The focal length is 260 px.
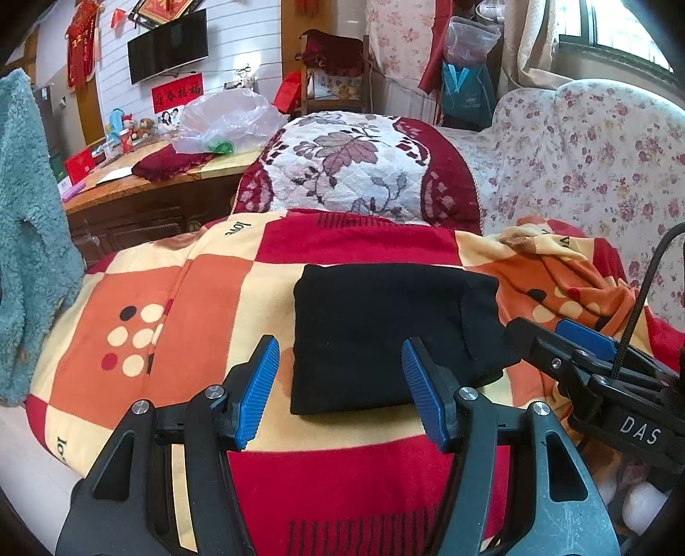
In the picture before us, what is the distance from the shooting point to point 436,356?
208 millimetres

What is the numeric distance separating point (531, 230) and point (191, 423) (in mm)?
501

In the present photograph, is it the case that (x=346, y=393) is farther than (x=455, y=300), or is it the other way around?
(x=455, y=300)

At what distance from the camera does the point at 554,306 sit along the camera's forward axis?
28.0 centimetres

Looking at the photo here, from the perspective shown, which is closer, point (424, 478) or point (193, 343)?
point (424, 478)

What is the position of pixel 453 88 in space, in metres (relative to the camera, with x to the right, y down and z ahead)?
(0.402, -0.678, 0.686)

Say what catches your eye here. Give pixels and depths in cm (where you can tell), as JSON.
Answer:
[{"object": "teal fluffy garment", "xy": [30, 239]}, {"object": "black pants", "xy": [385, 333], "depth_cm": 22.4}, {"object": "plastic bag", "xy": [222, 119], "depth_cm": 64.6}, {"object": "floral sofa", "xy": [591, 162]}]

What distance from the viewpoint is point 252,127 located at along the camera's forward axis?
66.2 centimetres

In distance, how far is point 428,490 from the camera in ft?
0.533

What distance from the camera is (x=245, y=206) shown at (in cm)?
48.7

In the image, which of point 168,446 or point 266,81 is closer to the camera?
point 168,446

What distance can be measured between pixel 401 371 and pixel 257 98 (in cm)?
84.8

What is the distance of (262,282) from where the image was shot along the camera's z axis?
0.312m

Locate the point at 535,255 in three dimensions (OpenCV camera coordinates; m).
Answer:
(0.309, -0.039, 0.332)

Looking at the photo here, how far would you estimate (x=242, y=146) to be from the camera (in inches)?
27.12

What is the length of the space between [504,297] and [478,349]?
18.0cm

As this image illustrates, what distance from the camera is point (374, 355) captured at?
0.697 ft

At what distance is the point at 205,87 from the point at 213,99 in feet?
4.391
